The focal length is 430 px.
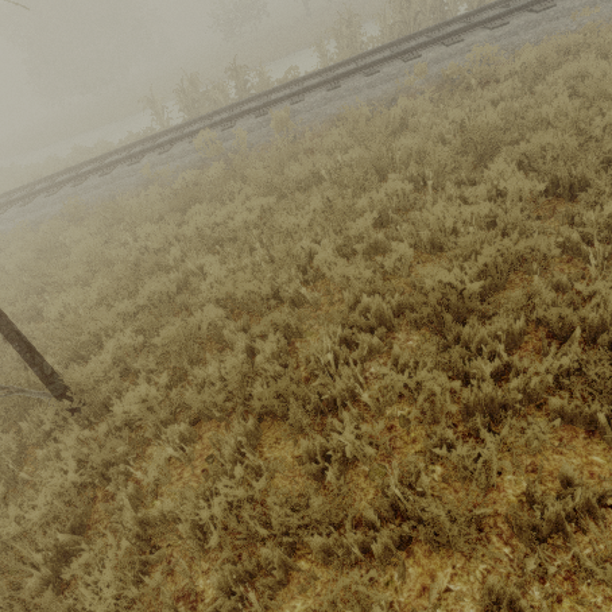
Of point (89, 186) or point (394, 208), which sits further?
point (89, 186)

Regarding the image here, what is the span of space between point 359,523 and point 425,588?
1.94 ft

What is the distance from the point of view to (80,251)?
834 centimetres

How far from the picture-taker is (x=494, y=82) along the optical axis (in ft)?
29.0

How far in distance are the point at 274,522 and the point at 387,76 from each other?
10.6 meters

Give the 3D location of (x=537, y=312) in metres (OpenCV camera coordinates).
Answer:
(2.10, 0.05, 4.22)

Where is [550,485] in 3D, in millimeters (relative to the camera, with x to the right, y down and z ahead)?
(1676, 1243, 3208)

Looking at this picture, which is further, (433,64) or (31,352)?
(433,64)

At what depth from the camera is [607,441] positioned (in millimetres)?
3298

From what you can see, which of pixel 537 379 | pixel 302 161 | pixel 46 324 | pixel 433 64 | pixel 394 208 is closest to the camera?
pixel 537 379

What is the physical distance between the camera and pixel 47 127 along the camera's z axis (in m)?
34.7

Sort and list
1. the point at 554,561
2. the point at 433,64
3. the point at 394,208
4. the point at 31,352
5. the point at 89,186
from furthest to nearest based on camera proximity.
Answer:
the point at 89,186 → the point at 433,64 → the point at 394,208 → the point at 31,352 → the point at 554,561

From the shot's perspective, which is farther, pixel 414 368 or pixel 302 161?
pixel 302 161

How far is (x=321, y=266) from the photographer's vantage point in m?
5.61

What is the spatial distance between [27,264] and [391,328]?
872cm

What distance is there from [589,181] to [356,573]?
473 centimetres

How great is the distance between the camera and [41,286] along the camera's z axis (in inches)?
333

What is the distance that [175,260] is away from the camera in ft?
23.4

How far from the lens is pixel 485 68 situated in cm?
894

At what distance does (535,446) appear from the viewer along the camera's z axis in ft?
11.3

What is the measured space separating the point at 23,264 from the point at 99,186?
11.8 ft

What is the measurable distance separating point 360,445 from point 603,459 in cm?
166
